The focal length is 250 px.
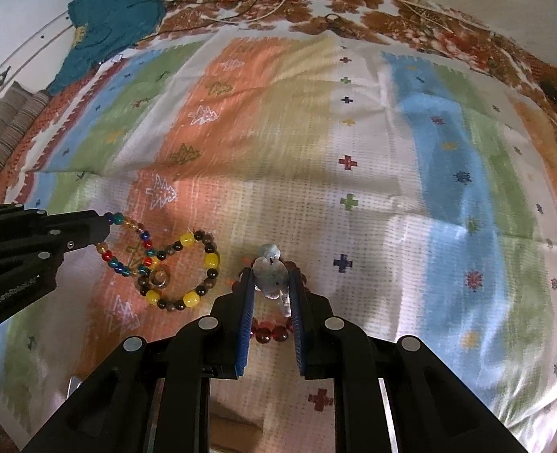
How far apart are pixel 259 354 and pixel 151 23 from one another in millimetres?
889

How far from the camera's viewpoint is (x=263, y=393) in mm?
164

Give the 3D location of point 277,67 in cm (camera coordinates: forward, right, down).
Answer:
(34.3, -0.1, -25.6)

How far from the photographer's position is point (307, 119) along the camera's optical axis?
28.0 cm

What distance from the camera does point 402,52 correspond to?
1.233 ft

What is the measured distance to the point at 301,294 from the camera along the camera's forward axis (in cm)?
9.9

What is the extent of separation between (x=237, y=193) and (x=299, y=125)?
0.381ft

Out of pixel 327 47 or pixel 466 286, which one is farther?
pixel 327 47

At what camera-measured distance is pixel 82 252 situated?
0.217 meters

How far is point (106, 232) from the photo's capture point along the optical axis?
5.66 inches

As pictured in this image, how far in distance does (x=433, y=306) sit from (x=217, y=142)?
0.287 meters

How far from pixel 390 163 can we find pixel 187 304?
9.72 inches

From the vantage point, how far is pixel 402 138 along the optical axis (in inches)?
10.28

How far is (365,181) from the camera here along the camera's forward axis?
23.7 centimetres

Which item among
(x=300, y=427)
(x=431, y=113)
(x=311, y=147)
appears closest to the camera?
(x=300, y=427)

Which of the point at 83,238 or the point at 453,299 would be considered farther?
the point at 453,299

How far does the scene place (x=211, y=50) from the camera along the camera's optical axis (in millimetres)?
388

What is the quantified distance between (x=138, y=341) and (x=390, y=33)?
691 millimetres

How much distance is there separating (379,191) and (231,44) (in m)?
0.419

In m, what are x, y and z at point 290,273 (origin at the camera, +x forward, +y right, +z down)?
(0.118, 0.006, 0.023)

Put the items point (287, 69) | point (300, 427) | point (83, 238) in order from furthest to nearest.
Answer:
point (287, 69) > point (300, 427) > point (83, 238)

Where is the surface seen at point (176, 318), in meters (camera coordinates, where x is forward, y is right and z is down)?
(0.194, -0.089, 0.082)
